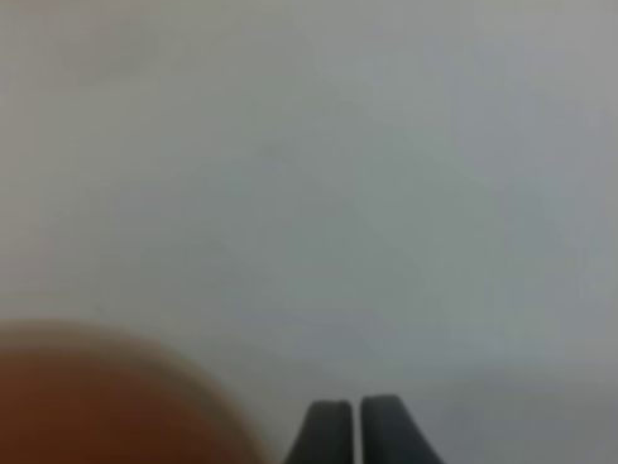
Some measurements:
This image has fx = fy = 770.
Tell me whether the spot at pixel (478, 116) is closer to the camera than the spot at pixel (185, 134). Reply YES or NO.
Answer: NO
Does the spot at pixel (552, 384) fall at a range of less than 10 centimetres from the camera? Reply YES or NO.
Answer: NO
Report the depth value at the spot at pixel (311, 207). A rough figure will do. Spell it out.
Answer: twenty-one centimetres
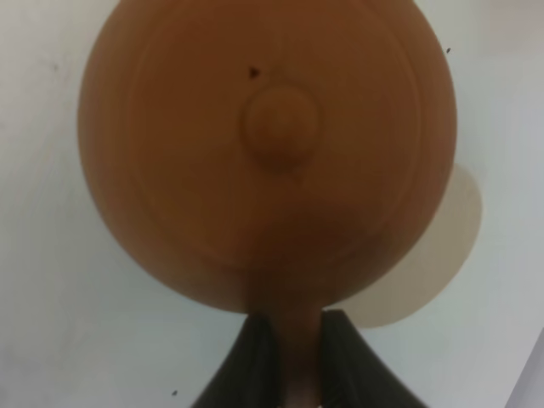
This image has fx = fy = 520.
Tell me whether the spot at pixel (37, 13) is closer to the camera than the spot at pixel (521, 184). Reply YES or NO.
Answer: YES
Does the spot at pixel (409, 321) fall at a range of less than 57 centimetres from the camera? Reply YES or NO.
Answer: YES
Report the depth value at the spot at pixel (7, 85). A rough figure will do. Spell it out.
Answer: nineteen centimetres
